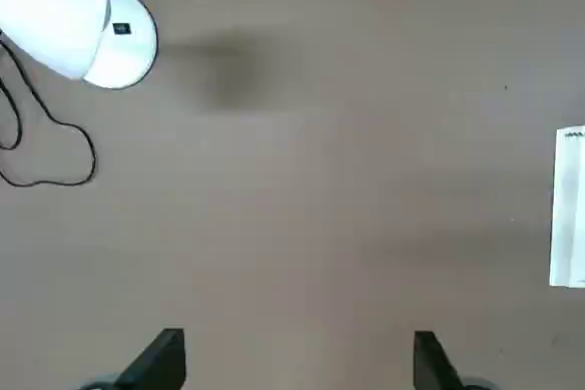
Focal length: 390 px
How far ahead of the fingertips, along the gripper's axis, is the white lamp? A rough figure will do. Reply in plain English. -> The white lamp lies ahead of the gripper tips, along the gripper axis, by 16cm.
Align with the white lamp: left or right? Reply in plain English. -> Relative to my fingers, the white lamp is on my left.
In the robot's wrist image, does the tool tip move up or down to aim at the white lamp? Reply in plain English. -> In the wrist camera frame, the gripper points at the white lamp by going up.
